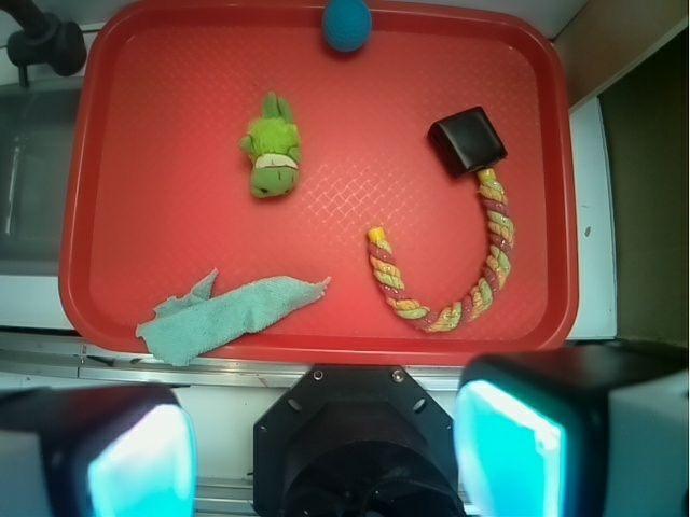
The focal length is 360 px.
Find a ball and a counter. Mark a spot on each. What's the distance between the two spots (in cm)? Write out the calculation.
Ball: at (346, 24), depth ≈ 28.0 cm
Counter: at (591, 215), depth ≈ 30.0 cm
Offset across the image ≈ 26.5 cm
Depth offset = 30.0 - 28.0 = 2.0 cm
Distance = √(offset across the image² + depth offset²) = √(26.5² + 2.0²) = 26.6 cm
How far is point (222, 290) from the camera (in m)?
0.28
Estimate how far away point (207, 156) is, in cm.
29.0
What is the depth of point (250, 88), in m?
0.30
